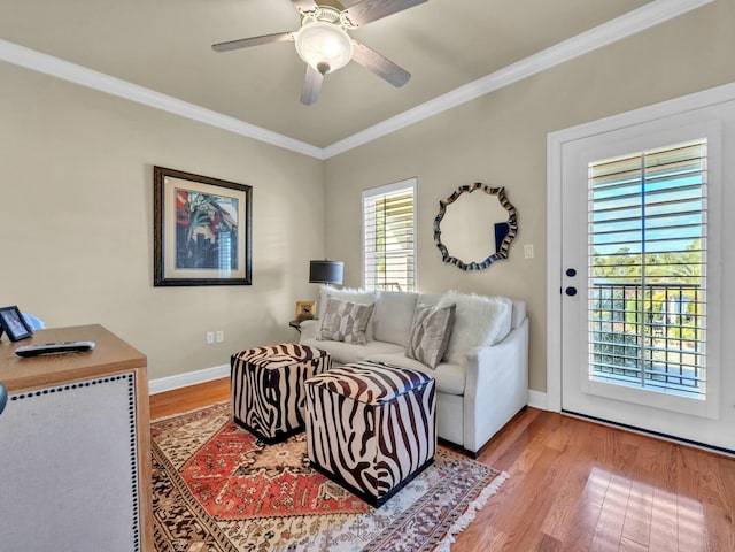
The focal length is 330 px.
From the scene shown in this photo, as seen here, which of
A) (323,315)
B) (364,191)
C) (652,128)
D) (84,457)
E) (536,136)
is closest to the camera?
(84,457)

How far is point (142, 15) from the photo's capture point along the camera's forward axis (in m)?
2.09

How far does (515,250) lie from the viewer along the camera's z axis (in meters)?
2.68

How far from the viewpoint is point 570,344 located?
242 centimetres

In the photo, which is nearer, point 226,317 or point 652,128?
point 652,128

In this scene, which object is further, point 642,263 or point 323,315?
point 323,315

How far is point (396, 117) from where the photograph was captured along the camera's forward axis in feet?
11.3

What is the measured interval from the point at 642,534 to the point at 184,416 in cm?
271

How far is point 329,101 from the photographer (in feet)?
10.3

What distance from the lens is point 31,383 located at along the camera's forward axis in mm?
815

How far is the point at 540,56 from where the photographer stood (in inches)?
97.1

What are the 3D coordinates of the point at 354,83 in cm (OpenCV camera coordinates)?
(-11, -163, 284)

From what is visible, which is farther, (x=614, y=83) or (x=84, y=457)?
(x=614, y=83)

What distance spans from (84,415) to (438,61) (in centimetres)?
290

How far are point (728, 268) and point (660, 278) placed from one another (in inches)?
11.4

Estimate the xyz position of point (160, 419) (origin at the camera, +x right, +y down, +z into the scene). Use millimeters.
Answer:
(-1506, 1039, 2434)

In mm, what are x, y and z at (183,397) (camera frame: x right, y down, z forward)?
(-1594, 1048, 2896)

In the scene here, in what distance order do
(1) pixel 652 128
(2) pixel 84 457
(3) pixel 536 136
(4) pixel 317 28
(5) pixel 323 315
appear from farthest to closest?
(5) pixel 323 315
(3) pixel 536 136
(1) pixel 652 128
(4) pixel 317 28
(2) pixel 84 457

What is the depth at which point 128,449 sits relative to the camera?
3.11ft

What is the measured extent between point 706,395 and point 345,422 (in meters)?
2.09

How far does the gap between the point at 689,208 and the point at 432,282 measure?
1.84 metres

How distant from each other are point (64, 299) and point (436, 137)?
3.40 metres

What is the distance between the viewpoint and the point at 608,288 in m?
2.24
